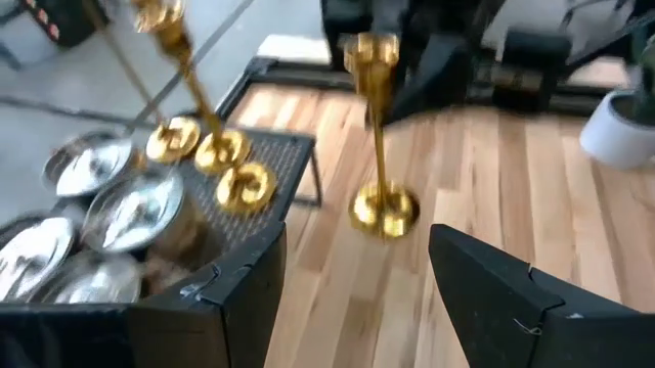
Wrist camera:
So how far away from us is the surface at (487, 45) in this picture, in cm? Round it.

24 cm

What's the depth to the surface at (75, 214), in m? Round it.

0.26 m

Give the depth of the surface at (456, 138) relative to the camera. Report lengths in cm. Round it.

58 cm

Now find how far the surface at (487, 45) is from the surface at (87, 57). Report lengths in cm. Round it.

323 cm

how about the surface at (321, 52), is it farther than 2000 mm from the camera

no

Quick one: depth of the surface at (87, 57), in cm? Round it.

259 cm

